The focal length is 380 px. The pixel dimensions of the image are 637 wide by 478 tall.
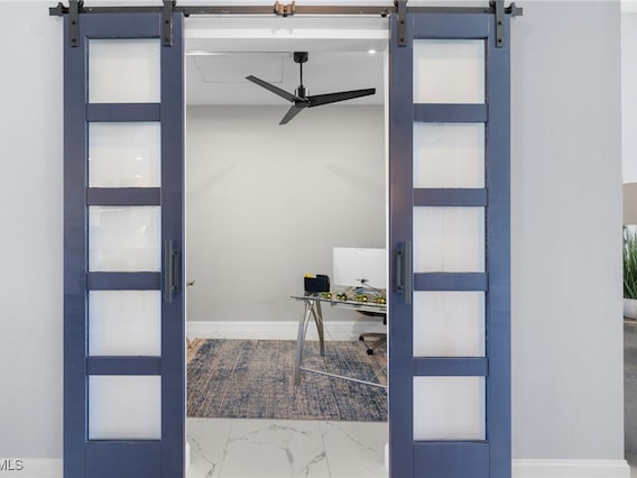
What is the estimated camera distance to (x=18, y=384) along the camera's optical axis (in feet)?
5.97

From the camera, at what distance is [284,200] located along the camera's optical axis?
461cm

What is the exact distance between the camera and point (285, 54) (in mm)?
3313

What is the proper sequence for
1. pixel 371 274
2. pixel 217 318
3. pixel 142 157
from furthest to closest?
pixel 217 318, pixel 371 274, pixel 142 157

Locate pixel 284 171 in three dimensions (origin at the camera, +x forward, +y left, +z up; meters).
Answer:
(4.60, 0.42, 0.83)

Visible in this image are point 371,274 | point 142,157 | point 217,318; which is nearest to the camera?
point 142,157

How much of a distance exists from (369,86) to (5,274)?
3592mm

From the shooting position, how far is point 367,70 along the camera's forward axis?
3699 mm

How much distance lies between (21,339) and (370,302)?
2.30m

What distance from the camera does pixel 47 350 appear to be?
1829mm

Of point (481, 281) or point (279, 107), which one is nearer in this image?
point (481, 281)

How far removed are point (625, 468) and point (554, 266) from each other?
1.04 m

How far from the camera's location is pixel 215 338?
4.50 m

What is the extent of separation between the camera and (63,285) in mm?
1808

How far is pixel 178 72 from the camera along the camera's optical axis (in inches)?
69.0

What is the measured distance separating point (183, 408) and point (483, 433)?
1455mm

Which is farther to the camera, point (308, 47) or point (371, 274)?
point (371, 274)

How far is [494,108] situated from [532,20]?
0.53 m

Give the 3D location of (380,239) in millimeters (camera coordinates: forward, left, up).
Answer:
(4670, -758, -6)

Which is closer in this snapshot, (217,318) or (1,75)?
(1,75)

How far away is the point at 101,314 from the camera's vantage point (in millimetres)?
1800

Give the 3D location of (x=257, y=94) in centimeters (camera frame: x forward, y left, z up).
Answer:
(423, 69, 162)

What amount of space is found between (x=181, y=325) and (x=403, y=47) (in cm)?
168
